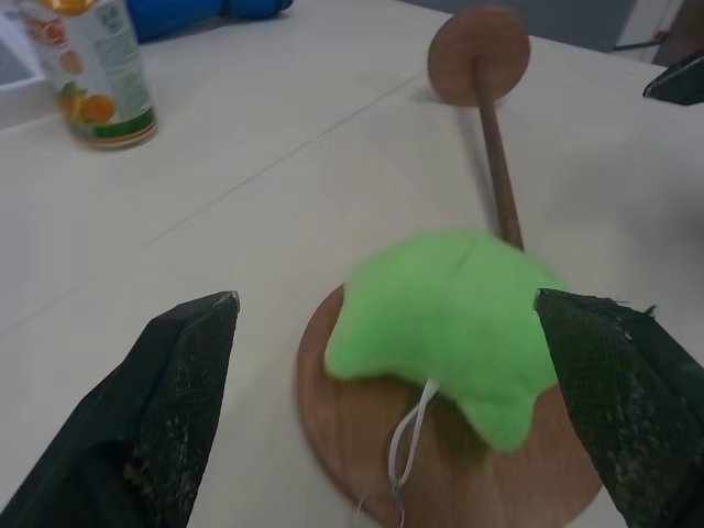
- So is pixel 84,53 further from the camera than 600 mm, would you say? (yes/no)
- no
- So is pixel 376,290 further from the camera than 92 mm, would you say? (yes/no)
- yes
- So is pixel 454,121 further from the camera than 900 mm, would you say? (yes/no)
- no
